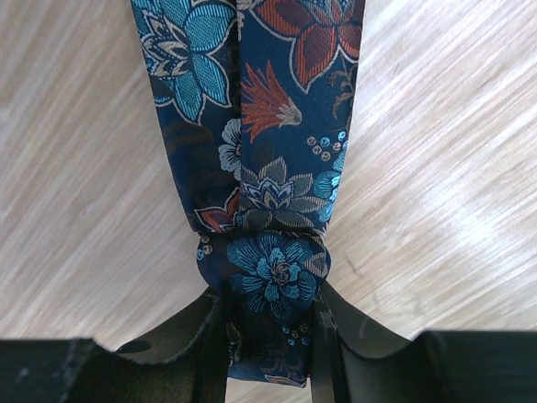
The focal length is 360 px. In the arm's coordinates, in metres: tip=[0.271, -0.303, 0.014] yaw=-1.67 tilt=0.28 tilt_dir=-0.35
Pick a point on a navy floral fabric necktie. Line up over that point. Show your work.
Navy floral fabric necktie: at (253, 77)
Spot straight below the gripper: (271, 267)
Gap right in the picture ≈ -0.006 m
Gap up in the picture ≈ 0.079 m
Picture right, in the arm's axes = (cos(yaw), sin(yaw)) = (cos(-1.67), sin(-1.67)) = (-0.099, -0.995)
Picture up, in the arm's axes = (-sin(yaw), cos(yaw)) = (0.995, -0.099)
Move = gap right × picture right + gap up × picture up = -0.006 × (-0.099, -0.995) + 0.079 × (0.995, -0.099) = (0.079, -0.002) m
Target = tip + move = (0.271, -0.303) + (0.079, -0.002) = (0.350, -0.305) m
Length of the move = √(0.079² + (-0.002)²) = 0.079 m
Lined up already (within 0.02 m)? 0.079 ≥ 0.02, so no
